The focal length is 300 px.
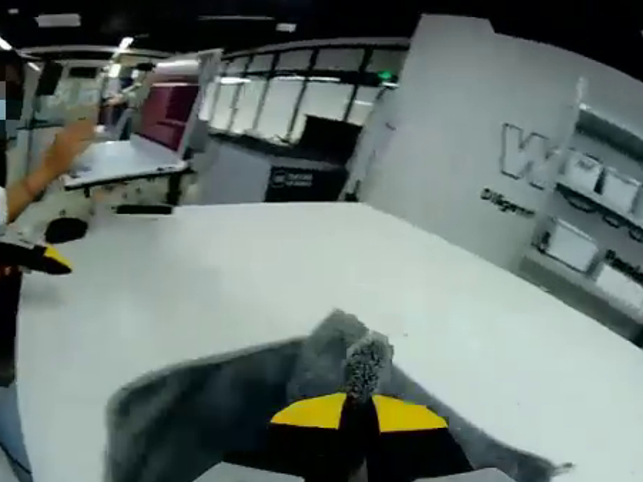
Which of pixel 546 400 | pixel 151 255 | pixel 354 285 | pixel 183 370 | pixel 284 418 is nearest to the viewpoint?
pixel 284 418

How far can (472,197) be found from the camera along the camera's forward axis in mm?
2454

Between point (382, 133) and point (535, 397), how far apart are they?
2.660m

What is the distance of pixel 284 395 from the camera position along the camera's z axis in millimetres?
284

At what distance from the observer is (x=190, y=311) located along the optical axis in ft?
1.222

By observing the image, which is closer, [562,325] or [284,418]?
[284,418]

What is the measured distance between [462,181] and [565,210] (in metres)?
0.985

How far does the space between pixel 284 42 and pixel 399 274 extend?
17.586 feet

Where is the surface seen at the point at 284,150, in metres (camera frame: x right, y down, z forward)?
(-0.355, -0.848, 2.726)

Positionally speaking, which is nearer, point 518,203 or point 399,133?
point 518,203

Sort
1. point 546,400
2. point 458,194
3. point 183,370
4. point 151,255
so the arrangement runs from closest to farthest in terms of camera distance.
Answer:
point 183,370, point 546,400, point 151,255, point 458,194

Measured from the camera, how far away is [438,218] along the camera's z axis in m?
2.670

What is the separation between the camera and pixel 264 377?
30.2 centimetres

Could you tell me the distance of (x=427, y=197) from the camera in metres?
2.691

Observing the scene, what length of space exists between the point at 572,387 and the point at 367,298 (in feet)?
1.442

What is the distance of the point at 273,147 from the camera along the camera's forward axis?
2.749 m

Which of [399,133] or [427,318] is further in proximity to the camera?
[399,133]

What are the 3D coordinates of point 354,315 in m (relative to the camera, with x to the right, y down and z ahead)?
(0.051, 0.118, 0.462)

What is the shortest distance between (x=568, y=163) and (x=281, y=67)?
4.826 meters

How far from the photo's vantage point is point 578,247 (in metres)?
1.587

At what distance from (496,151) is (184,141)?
2563mm

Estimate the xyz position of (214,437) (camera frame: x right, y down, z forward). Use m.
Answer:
(-0.100, 0.172, 0.215)

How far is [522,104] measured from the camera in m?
2.027
